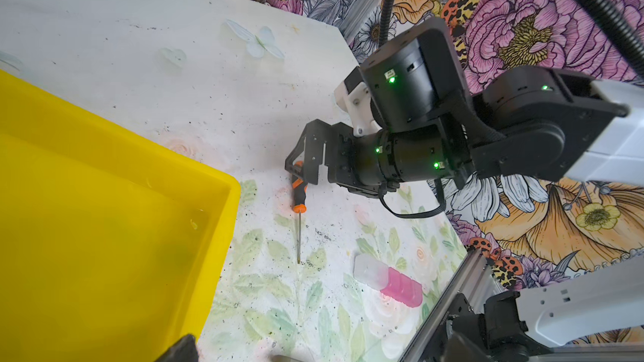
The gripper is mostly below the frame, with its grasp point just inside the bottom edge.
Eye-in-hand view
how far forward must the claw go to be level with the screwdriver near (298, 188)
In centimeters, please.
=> About 30.0 cm, forward only.
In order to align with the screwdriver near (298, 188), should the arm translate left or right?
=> For the screwdriver near (298, 188), it's left.
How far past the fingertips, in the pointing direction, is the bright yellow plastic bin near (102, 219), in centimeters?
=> Roughly 15.5 cm ahead of the tips.
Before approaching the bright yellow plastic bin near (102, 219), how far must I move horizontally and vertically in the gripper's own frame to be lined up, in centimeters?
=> The gripper should go 21.2 cm to the left and 3.2 cm down.
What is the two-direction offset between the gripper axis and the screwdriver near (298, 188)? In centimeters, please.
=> Aligning the claw with the screwdriver near (298, 188) in the gripper frame takes 3.7 cm to the left and 6.2 cm down.
